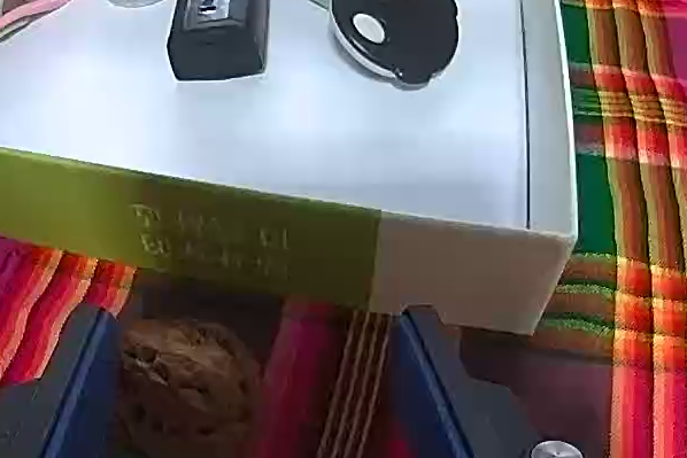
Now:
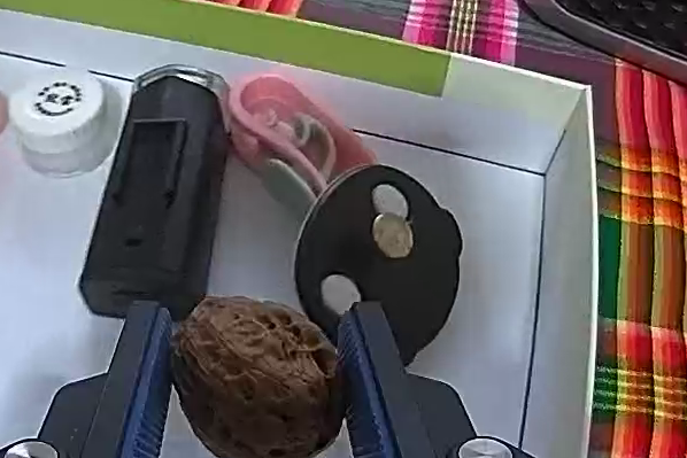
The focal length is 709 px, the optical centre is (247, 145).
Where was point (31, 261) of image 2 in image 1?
[121, 57]
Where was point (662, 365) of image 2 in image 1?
[634, 89]
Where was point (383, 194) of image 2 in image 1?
out of view
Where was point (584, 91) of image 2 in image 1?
out of view
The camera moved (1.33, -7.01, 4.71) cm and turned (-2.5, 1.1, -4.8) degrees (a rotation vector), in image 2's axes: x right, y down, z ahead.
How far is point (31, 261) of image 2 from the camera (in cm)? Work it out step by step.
Match in image 1: (121, 57)
Lens distortion: too large to triangulate
Depth by eye ≈ 17.1 cm
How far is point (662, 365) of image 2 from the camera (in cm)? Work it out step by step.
Match in image 1: (634, 89)
Lens distortion: too large to triangulate
Depth by eye ≈ 14.8 cm
